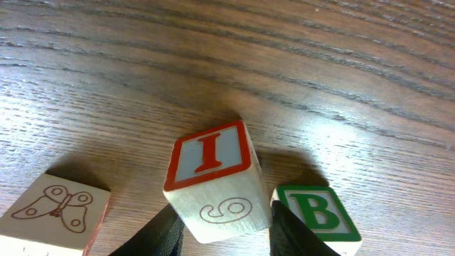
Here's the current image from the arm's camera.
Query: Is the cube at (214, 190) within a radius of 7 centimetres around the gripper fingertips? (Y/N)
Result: Y.
